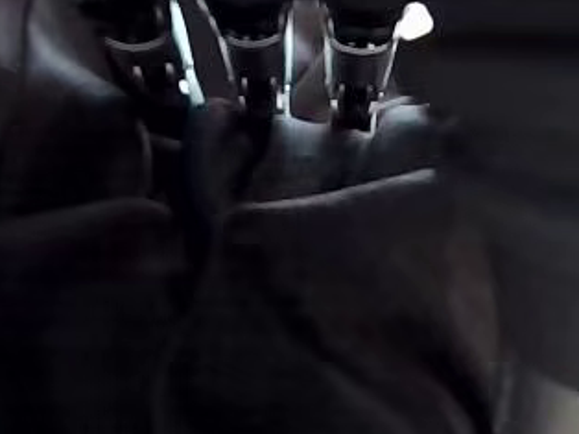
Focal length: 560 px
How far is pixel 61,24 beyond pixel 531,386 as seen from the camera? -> By about 7 centimetres.
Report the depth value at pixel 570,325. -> Estimated at 7 centimetres.
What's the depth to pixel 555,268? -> It's 6 centimetres away.
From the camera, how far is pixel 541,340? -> Roughly 7 centimetres.
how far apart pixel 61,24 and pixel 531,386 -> About 14 centimetres.
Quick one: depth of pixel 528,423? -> Close to 8 centimetres.
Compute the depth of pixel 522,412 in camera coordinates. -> Estimated at 8 centimetres.
